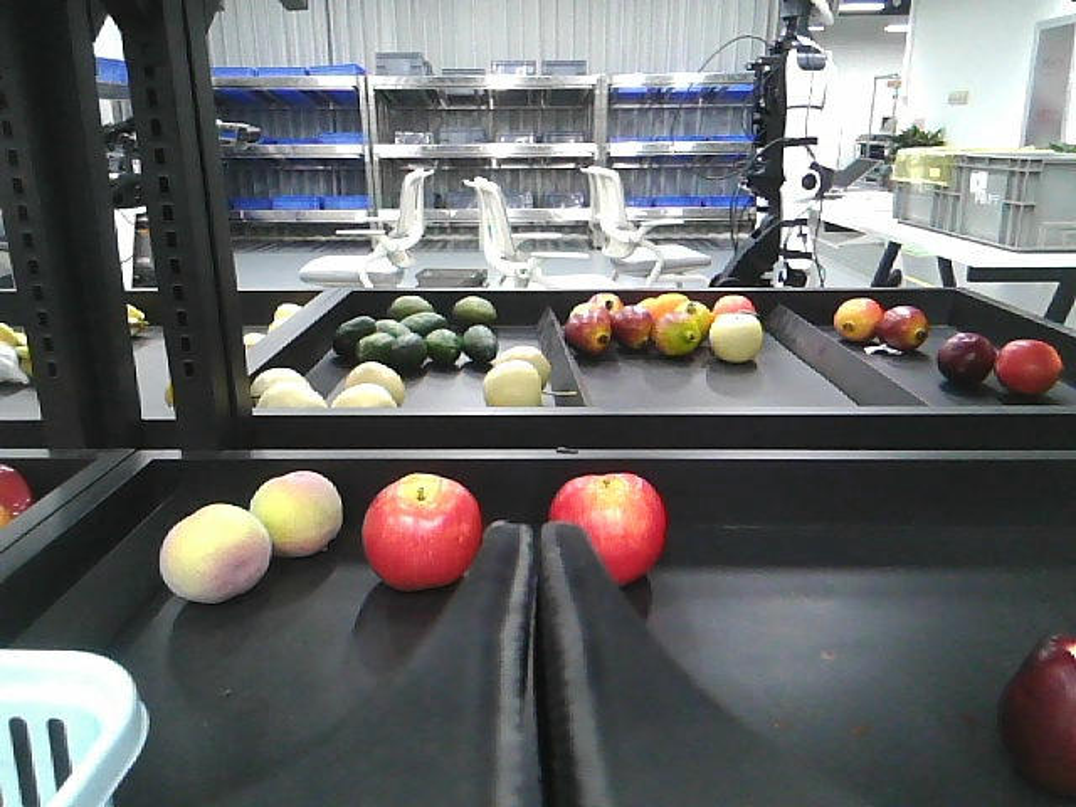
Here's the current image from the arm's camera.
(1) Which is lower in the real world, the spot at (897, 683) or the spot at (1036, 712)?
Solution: spot at (897, 683)
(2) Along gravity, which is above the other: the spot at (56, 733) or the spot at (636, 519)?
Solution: spot at (56, 733)
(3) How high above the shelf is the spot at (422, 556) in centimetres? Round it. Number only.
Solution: 4
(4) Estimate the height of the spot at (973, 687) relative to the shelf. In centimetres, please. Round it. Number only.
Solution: 0
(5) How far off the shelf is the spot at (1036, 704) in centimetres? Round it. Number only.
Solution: 6
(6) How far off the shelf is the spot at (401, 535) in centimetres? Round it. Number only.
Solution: 6
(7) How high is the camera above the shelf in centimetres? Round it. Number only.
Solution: 39
